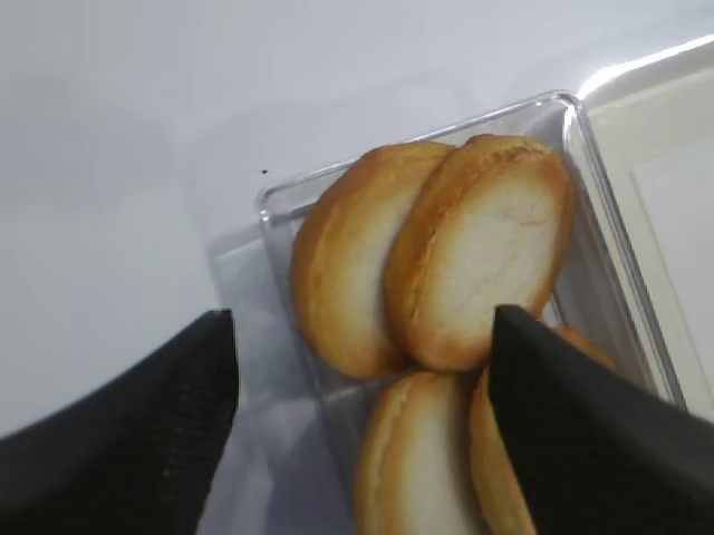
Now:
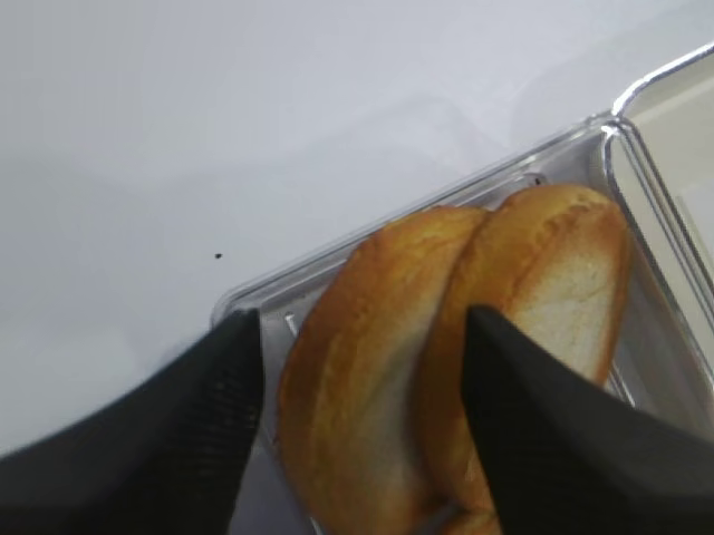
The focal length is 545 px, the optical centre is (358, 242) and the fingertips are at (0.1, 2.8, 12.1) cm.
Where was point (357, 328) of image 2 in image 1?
[350, 201]
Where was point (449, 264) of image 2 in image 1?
[423, 177]
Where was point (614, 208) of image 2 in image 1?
[555, 159]
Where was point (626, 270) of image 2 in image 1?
[569, 216]
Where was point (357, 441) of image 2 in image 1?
[341, 282]
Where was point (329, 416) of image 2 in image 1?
[325, 256]
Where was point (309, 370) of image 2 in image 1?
[316, 223]
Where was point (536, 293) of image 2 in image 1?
[479, 202]
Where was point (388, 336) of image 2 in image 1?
[373, 213]
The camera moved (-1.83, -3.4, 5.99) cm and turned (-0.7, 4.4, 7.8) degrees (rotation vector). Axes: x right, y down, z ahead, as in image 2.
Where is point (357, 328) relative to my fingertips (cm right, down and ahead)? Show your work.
Match in image 1: (350, 201)
Lens distortion: small
Without the rotation = (350, 201) rotated by (0.7, -4.4, -7.8) degrees = (302, 198)
Disparity in y = 198 - 328 = -130 px
Pixels from centre = 198 - 242 = -44 px
Depth = (focal length * move down - pixels from centre * move ahead) / disparity = (545 * (-3.4) - (-44) * 5.99) / (-130) = (-1853 - (-263.56)) / (-130) = -1589.44 / (-130) = 12.2 cm
Right of the camera = (x - centre x) * depth / focal length = (357 - 358) * 12.2 / 545 = 0.0 cm
Down from the camera = (y - centre y) * depth / focal length = (328 - 242) * 12.2 / 545 = 1.9 cm
Offset = (right, down, depth) - fingertips = (0.0, 1.9, 12.2) - (0.1, 2.8, 12.1) = (-0.1, -0.9, 0.1) cm
Between the fingers? yes
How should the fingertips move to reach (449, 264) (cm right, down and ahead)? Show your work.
Match in image 1: (423, 177)
Lens distortion: small
Without the rotation = (423, 177) rotated by (0.7, -4.4, -7.8) degrees = (371, 165)
Disparity in y = 165 - 264 = -99 px
Pixels from centre = 165 - 242 = -77 px
Depth = (focal length * move down - pixels from centre * move ahead) / disparity = (545 * (-3.4) - (-77) * 5.99) / (-99) = (-1853 - (-461.23)) / (-99) = -1391.77 / (-99) = 14.1 cm
Right of the camera = (x - centre x) * depth / focal length = (449 - 358) * 14.1 / 545 = 2.4 cm
Down from the camera = (y - centre y) * depth / focal length = (264 - 242) * 14.1 / 545 = 0.6 cm
Offset = (right, down, depth) - fingertips = (2.4, 0.6, 14.1) - (0.1, 2.8, 12.1) = (2.3, -2.2, 2.0) cm
Between the fingers? no
